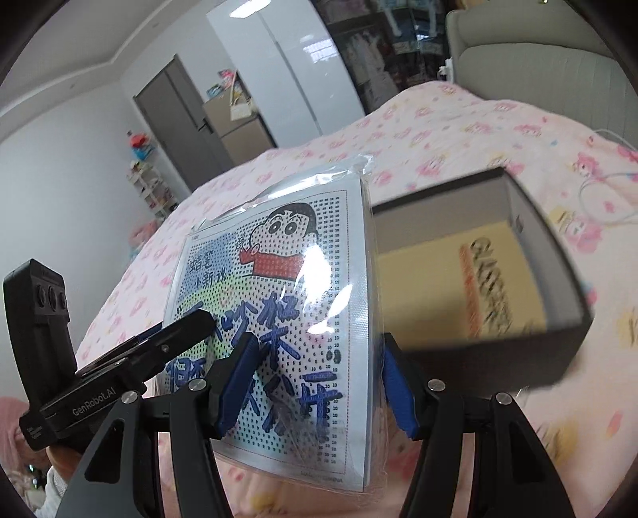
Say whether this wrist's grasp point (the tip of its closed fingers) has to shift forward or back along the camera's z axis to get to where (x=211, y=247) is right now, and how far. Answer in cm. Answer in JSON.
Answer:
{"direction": "forward", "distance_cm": 4.4}

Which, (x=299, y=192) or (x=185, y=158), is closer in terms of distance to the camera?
(x=299, y=192)

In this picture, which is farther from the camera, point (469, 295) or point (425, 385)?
point (469, 295)

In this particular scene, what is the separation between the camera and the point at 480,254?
10.40 inches

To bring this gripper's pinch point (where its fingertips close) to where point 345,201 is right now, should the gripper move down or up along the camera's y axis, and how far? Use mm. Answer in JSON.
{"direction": "up", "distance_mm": 76}

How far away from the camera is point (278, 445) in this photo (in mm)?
96

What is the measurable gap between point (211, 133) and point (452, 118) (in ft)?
8.42

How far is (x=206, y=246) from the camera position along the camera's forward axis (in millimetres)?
177

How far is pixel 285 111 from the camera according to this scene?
164.9 centimetres

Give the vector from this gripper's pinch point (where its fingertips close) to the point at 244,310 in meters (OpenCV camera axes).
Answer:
(-0.041, -0.015, 0.004)

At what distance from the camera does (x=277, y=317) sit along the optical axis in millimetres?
122

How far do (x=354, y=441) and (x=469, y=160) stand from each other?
0.55m

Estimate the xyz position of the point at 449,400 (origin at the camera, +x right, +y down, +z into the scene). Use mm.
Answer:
(45, 42, 65)

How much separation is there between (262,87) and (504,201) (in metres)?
1.98

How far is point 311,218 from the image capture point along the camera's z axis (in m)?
0.14

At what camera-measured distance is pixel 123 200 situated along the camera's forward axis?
1.93 m

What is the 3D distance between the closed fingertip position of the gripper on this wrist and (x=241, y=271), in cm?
6.2

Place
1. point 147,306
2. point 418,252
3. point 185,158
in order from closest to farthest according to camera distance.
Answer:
point 418,252 → point 147,306 → point 185,158

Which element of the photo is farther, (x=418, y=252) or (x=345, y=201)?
(x=418, y=252)

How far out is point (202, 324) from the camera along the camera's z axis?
0.444ft

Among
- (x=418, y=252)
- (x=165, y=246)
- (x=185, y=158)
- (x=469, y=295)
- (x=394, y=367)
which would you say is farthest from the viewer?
(x=185, y=158)

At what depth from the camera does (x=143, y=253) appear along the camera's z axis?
3.578 ft

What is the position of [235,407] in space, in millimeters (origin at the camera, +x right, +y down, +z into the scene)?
(-28, 48, 75)

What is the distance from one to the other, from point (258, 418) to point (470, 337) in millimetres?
207

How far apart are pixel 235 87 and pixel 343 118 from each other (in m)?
0.96

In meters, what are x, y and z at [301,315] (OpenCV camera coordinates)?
(-0.007, 0.020, 0.117)

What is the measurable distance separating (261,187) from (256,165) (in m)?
0.29
